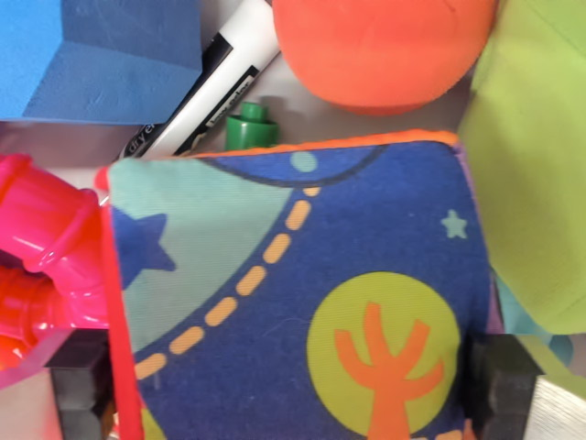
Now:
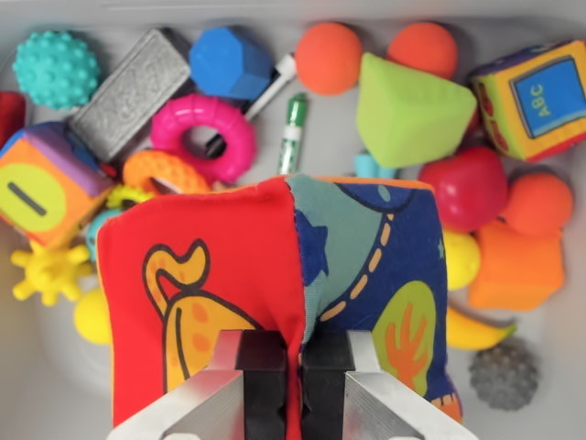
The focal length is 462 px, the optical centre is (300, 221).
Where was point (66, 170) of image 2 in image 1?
out of view
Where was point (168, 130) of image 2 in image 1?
out of view
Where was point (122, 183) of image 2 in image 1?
out of view
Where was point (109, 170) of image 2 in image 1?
out of view
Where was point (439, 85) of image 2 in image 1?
out of view
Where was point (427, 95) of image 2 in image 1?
out of view
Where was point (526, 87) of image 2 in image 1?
out of view
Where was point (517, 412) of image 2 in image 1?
out of view
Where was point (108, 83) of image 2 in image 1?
out of view
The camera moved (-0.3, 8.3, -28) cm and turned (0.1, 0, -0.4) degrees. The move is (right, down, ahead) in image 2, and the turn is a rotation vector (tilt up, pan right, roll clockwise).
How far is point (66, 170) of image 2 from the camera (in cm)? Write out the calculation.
Match in image 1: out of view, so can't triangulate
Depth ≈ 40.5 cm
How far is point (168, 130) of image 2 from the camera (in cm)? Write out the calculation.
Match in image 1: out of view, so can't triangulate
Depth ≈ 40.7 cm
